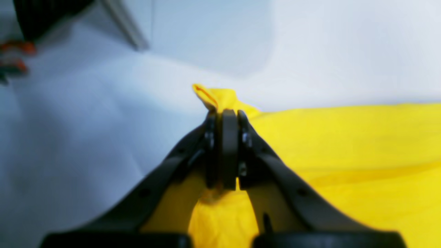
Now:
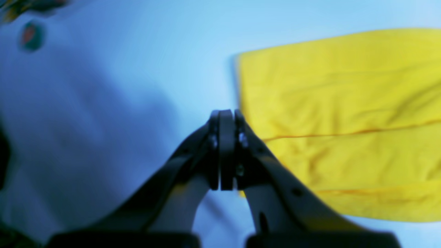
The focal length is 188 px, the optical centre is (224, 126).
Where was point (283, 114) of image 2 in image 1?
hidden
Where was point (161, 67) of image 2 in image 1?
[130, 142]
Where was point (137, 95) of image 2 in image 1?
[98, 171]
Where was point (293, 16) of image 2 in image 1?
[261, 110]
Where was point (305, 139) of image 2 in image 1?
hidden
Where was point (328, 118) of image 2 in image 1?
hidden
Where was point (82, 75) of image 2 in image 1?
[30, 142]
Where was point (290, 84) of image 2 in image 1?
hidden
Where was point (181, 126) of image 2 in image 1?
hidden
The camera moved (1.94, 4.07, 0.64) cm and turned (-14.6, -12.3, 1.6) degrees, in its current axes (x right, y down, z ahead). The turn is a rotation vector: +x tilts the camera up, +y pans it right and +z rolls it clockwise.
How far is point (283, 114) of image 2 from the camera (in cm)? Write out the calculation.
In image 1: hidden, so can't triangulate
Depth: about 20.6 cm
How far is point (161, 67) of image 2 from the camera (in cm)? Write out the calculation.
In image 1: (130, 142)
Lens distortion: small
Without the rotation = (130, 142) rotated by (14.6, 12.3, -1.6) degrees = (176, 96)
Shift in y = 96 - 67 = 29 px
Pixels from centre = 96 - 126 = -30 px
Depth = (focal length * move down - pixels from centre * move ahead) / shift = (188 * 4.07 - (-30) * 0.64) / 29 = (765.16 - (-19.2)) / 29 = 784.36 / 29 = 27.0 cm
